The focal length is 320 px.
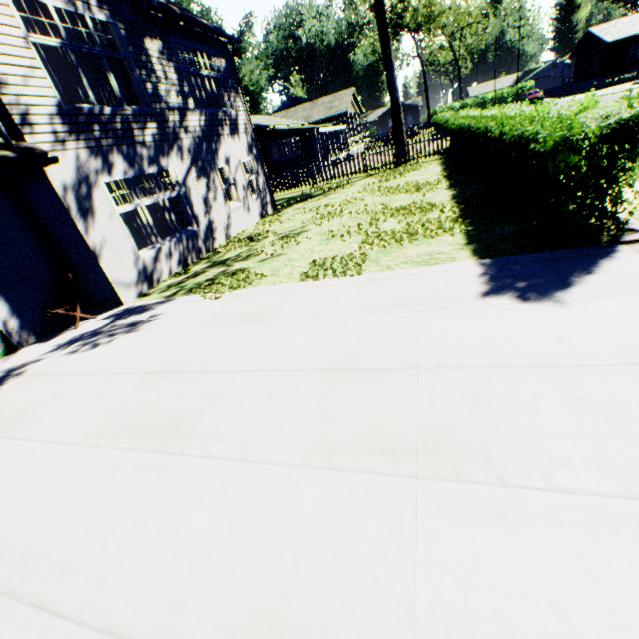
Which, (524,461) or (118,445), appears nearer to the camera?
(524,461)

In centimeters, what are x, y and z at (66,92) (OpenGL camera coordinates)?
(-586, 526, -740)

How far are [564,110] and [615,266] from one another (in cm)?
356

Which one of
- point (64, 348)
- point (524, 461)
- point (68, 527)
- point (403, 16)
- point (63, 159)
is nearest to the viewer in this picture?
point (524, 461)

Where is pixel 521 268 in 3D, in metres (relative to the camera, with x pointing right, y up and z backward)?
(3.01, 0.77, -4.75)

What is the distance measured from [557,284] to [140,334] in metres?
6.84

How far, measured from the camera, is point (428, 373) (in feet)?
10.8

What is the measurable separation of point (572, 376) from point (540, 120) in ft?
16.9

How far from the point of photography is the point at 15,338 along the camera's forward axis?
693 cm

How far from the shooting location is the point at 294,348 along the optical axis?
434 centimetres

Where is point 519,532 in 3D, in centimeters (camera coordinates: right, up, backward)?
(121, -128, -192)

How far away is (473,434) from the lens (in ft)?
8.41

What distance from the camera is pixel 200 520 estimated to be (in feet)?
8.18

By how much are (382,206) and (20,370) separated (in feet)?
34.1

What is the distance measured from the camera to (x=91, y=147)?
7.55 meters

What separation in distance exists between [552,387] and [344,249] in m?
5.65

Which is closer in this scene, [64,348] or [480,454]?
[480,454]

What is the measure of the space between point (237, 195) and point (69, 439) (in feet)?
37.6

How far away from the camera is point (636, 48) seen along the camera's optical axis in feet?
143

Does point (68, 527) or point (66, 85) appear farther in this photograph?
point (66, 85)

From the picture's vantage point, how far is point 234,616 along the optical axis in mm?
1905

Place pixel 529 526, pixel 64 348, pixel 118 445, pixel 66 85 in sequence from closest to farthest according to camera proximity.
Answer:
pixel 529 526 → pixel 118 445 → pixel 64 348 → pixel 66 85

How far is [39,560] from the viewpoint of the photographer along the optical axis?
253cm
